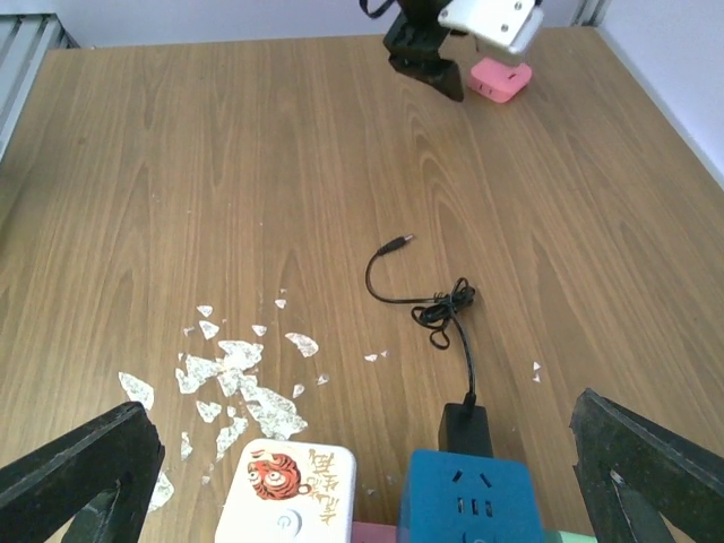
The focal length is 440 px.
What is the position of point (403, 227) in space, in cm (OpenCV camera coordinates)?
(3.5, -4.1, 39.7)

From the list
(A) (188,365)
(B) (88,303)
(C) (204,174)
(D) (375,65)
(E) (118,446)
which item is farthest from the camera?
(D) (375,65)

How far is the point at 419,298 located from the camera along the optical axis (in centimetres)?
35.9

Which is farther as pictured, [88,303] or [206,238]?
[206,238]

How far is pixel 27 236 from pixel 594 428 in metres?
0.444

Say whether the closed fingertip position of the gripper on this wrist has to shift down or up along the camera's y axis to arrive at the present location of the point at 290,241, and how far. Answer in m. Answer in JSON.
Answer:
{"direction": "up", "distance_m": 0.060}

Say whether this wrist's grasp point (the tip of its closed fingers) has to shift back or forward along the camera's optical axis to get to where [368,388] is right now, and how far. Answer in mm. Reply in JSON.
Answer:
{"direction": "forward", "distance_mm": 221}

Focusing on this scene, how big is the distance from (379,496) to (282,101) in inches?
15.83

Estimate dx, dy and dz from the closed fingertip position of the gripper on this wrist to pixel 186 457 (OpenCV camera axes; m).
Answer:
(-0.116, 0.087, 0.191)

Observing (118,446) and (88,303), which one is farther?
(88,303)

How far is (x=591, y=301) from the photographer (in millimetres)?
364

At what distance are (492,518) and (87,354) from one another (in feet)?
0.958

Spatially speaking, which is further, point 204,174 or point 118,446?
point 204,174

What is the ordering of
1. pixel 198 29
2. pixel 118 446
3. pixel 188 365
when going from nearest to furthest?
1. pixel 118 446
2. pixel 188 365
3. pixel 198 29

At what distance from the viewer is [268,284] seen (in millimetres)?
359

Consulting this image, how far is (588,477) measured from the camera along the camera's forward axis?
0.088 meters

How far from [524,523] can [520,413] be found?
12.4 cm

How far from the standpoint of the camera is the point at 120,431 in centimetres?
8.0

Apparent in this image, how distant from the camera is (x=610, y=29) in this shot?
1.997 ft

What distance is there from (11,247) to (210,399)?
22.7cm

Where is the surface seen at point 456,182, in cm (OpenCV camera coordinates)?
(9.0, -8.8, 43.0)

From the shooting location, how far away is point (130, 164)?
424mm

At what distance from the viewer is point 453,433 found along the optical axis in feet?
0.839

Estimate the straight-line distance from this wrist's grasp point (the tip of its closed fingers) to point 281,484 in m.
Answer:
0.129

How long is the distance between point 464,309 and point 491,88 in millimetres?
280

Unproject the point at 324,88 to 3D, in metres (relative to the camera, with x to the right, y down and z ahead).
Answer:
(-0.045, -0.209, 0.501)

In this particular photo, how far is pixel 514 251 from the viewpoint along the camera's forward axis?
15.28 inches
